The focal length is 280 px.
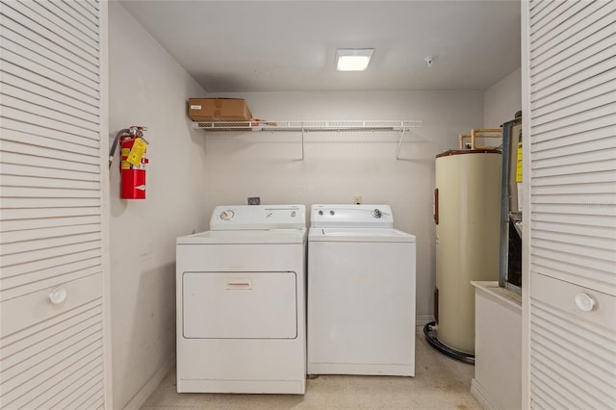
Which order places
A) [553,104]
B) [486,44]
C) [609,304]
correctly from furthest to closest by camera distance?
1. [486,44]
2. [553,104]
3. [609,304]

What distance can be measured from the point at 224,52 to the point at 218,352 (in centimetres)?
207

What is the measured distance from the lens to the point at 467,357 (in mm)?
2148

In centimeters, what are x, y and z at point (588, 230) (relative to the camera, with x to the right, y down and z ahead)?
(81, 7, 81)

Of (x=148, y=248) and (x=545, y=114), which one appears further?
(x=148, y=248)

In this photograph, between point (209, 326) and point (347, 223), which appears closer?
point (209, 326)

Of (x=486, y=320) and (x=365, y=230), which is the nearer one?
(x=486, y=320)

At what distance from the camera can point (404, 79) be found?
2529 mm

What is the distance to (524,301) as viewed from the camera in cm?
105

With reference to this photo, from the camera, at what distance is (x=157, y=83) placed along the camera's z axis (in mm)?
1924

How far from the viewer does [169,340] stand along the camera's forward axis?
2.09m

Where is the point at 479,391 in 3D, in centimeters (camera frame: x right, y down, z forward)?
(104, 113, 171)

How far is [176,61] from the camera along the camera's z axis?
7.22 feet

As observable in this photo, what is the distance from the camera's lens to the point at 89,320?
98 centimetres

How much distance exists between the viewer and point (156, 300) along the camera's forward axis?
1905 millimetres

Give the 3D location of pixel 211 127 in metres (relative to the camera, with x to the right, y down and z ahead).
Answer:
(-0.87, -0.69, 2.52)

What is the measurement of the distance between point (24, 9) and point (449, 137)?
118 inches

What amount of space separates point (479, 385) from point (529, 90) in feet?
5.52

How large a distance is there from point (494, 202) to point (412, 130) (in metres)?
1.04

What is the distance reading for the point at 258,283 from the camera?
5.67 ft

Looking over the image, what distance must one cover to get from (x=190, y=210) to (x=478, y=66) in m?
2.70

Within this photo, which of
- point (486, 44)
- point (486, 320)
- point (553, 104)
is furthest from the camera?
point (486, 44)

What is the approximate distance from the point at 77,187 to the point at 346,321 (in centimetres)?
165
